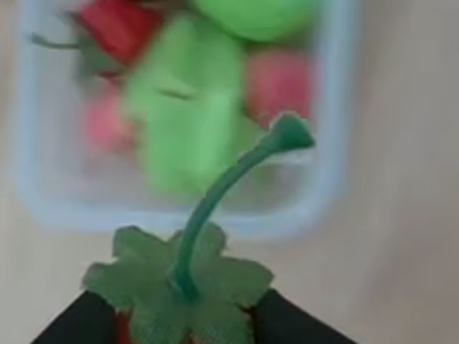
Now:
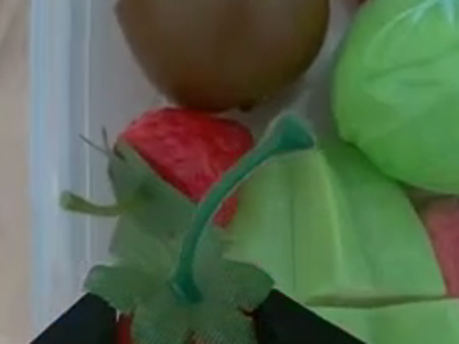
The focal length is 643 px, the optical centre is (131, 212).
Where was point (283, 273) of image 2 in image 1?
[160, 87]
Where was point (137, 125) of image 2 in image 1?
[94, 8]
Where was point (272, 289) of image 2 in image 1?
on the gripper
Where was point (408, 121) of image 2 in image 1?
out of view
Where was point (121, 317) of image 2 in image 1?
on the gripper
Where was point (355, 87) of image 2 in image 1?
out of view
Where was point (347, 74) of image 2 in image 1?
out of view
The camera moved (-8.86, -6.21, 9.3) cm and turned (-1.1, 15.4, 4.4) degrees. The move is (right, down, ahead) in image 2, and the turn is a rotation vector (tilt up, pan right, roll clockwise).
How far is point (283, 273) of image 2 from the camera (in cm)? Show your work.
Match in image 1: (160, 87)
Lens distortion: small
Without the rotation = (160, 87) rotated by (1.1, -15.4, -4.4) degrees = (-26, 75)
Parallax in x = -26 − 283 = -309 px
Pixels from centre = -26 − 131 = -157 px
Depth = (focal length × move right − pixels from centre × move ahead) / parallax = (643 × (-8.86) − (-157) × 9.3) / (-309) = (-5696.98 − (-1460.1)) / (-309) = -4236.88 / (-309) = 13.7 cm
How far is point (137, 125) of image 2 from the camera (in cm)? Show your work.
Match in image 1: (94, 8)
Lens distortion: small
Without the rotation = (94, 8) rotated by (1.1, -15.4, -4.4) degrees = (-105, -7)
Parallax in x = -105 − 137 = -242 px
Pixels from centre = -105 − 131 = -236 px
Depth = (focal length × move right − pixels from centre × move ahead) / parallax = (643 × (-8.86) − (-236) × 9.3) / (-242) = (-5696.98 − (-2194.8)) / (-242) = -3502.18 / (-242) = 14.5 cm
